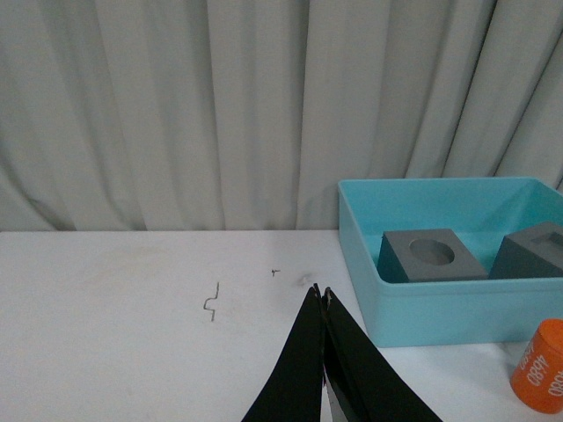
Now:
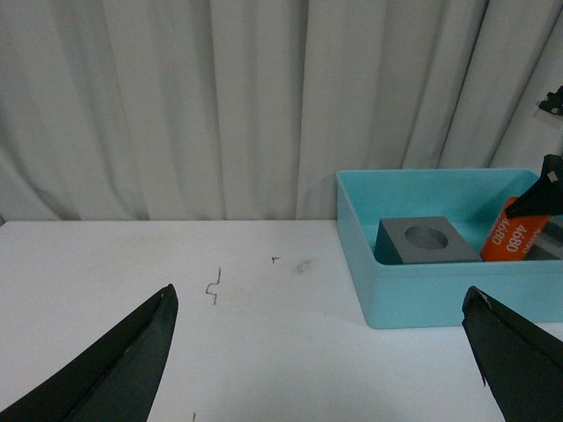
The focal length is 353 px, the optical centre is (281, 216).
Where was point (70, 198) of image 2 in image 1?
[65, 208]
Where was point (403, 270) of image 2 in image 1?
[408, 288]
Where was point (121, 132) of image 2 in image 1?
[116, 141]
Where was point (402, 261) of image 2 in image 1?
[407, 278]
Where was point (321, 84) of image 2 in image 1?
[322, 92]
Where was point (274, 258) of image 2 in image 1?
[274, 271]
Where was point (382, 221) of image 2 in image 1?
[385, 234]
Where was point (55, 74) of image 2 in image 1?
[48, 82]
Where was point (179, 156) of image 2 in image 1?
[176, 166]
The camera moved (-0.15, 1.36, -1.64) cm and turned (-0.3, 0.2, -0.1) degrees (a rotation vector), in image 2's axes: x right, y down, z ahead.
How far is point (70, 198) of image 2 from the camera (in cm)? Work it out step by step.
In image 1: (65, 208)
Lens distortion: small
Corrected for the turn = (65, 208) rotated by (0.3, -0.2, 0.1) degrees = (63, 206)
Disparity in y = 206 - 198 = 8 px, too small to triangulate
Estimated depth ≈ 59.9 cm
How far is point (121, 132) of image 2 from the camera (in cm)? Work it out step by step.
In image 1: (116, 141)
Lens distortion: small
Corrected for the turn = (116, 141) rotated by (0.3, -0.2, 0.1) degrees = (114, 139)
Disparity in x = 114 - 121 = -7 px, too small to triangulate
Estimated depth ≈ 52.7 cm
